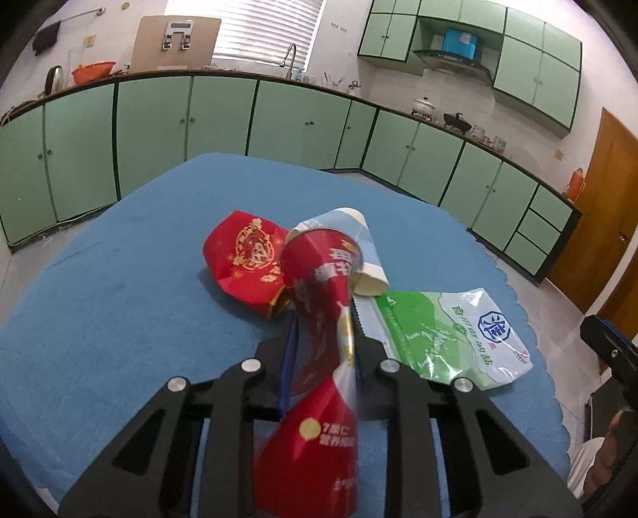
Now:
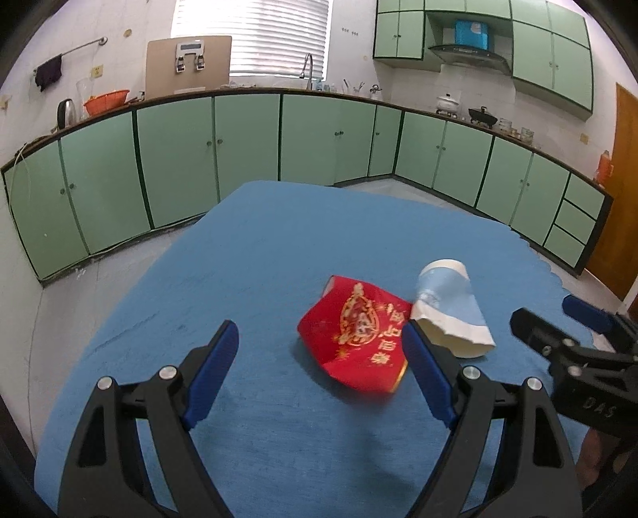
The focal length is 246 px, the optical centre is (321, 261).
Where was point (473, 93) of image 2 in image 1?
[452, 100]
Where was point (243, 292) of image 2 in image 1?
[172, 228]
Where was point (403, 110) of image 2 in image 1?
[377, 108]
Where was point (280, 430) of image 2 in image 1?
[168, 328]
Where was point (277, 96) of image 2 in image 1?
[254, 81]
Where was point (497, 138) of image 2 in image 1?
[467, 144]
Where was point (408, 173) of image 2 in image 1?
[374, 169]
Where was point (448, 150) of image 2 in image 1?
[417, 150]
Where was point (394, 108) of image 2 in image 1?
[369, 105]
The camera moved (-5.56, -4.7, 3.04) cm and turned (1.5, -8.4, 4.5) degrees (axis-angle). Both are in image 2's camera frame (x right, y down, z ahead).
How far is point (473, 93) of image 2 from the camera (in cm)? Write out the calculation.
In image 1: (452, 100)
Lens distortion: too large to triangulate
Estimated depth ≈ 175.4 cm
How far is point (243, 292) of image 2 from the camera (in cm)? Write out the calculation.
In image 1: (172, 228)
Lens distortion: too large to triangulate
Estimated depth ≈ 22.2 cm
